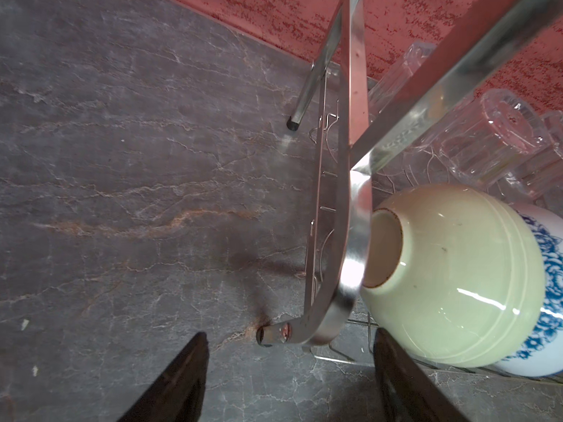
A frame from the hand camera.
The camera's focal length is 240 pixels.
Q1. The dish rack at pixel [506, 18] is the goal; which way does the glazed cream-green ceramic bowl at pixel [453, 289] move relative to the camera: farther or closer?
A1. Closer.

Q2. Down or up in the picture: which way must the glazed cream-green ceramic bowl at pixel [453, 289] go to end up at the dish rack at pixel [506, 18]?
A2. Up.

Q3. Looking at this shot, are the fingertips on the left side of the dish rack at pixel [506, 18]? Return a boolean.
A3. True

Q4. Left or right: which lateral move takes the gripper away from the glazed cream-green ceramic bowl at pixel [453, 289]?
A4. Left.

